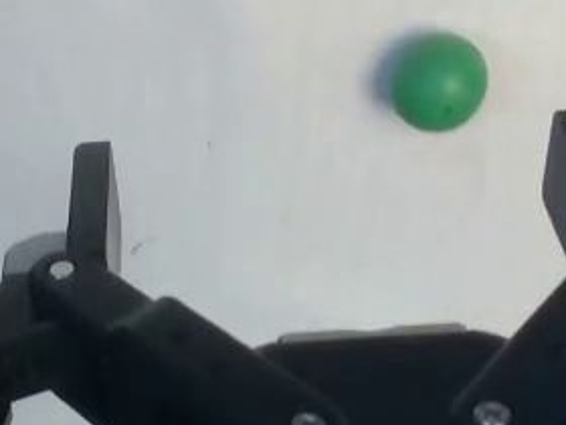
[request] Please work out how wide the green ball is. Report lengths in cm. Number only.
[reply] 4.0
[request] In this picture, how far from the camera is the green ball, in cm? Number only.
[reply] 54.3
